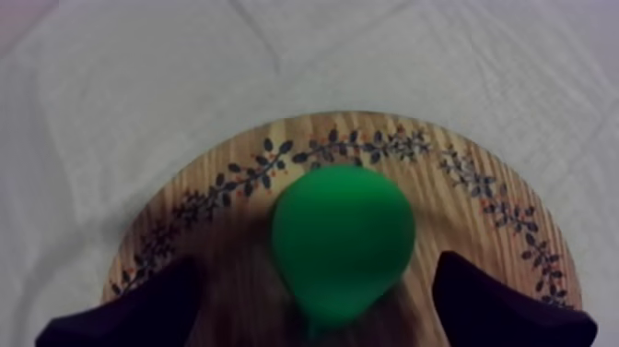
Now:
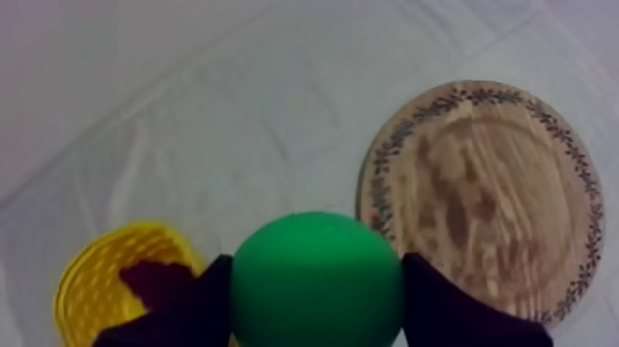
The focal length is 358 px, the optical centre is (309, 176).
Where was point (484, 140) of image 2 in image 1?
hidden
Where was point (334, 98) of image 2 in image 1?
[89, 188]
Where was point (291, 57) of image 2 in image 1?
[44, 116]
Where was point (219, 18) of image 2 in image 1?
out of view
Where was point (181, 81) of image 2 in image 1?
out of view
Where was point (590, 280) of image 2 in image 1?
out of view
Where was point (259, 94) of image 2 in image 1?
[9, 184]
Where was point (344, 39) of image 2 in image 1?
[114, 70]
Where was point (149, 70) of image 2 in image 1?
out of view
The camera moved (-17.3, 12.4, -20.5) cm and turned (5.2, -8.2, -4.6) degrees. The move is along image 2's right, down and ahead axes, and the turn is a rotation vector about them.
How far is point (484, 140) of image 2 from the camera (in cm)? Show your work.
Same point in image 1: hidden, so can't triangulate
Depth by eye: about 42.3 cm
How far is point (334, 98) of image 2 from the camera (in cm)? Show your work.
Same point in image 1: (89, 188)
Lens distortion: too large to triangulate
Depth by eye: about 47.0 cm
